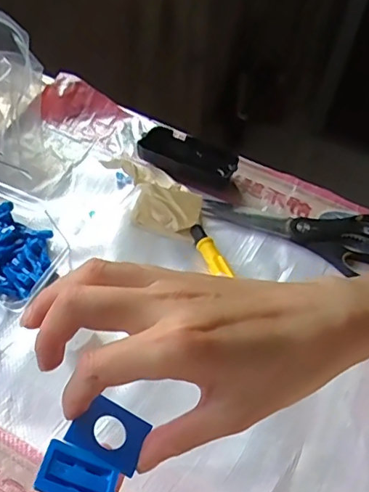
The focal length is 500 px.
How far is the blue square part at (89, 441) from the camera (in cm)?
26.2
